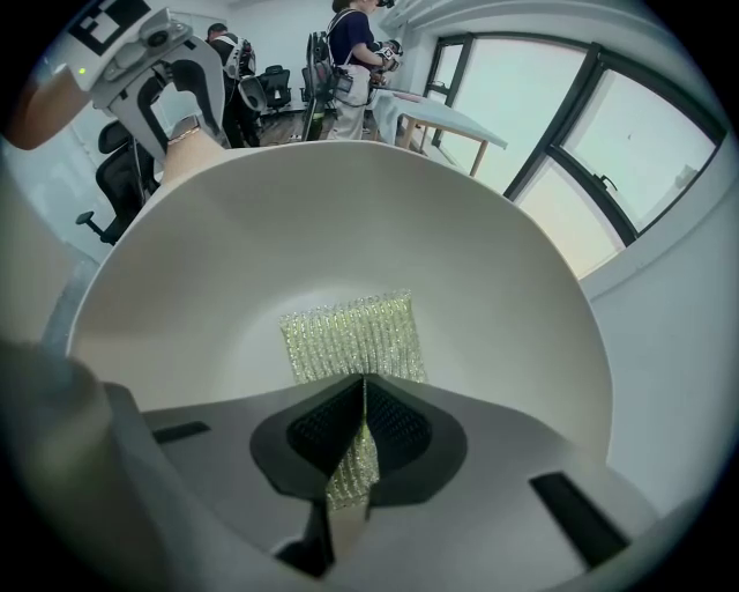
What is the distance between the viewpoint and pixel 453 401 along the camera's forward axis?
0.214 ft

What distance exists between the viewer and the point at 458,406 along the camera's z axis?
0.06 m

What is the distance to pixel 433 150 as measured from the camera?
1.91 m

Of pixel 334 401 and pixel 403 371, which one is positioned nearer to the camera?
pixel 334 401

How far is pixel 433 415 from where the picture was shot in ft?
0.19

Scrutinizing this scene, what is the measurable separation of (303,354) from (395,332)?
0.07m

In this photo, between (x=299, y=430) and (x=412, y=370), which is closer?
(x=299, y=430)

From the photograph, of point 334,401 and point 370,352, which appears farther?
point 370,352

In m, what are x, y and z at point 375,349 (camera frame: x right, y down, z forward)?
(0.006, 0.042, 0.120)

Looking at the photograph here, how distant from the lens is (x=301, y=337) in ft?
0.39

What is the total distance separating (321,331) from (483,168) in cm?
216.7

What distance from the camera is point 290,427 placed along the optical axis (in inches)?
2.15

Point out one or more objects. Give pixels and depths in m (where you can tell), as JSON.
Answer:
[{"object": "pan", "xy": [486, 243]}, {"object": "scrubber", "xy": [353, 334], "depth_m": 0.122}]

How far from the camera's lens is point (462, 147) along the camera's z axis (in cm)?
160.8

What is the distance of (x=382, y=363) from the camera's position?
11.8 centimetres

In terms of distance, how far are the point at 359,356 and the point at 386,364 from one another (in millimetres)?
20

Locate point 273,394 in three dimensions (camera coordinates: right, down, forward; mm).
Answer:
(-45, 49, 69)

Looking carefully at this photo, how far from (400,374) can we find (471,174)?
1649 mm
